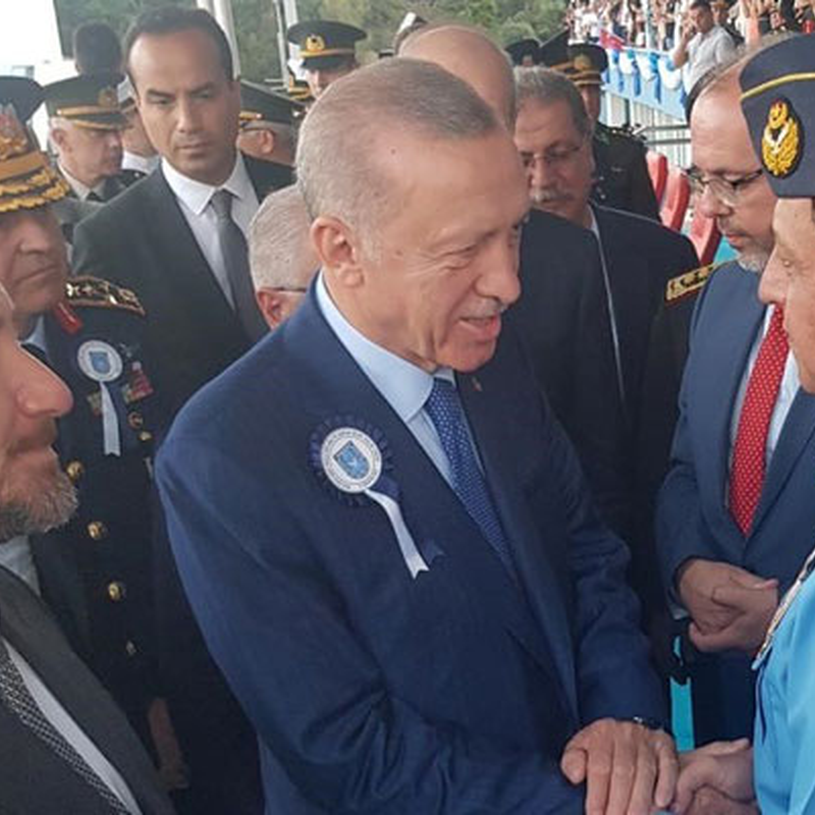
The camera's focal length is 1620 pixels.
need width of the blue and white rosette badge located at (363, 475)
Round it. 6 cm
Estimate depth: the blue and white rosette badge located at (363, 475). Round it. 144 cm
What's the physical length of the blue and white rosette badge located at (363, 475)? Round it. 16 cm
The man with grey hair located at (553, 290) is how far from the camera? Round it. 215 cm
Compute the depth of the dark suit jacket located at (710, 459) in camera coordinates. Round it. 183 cm
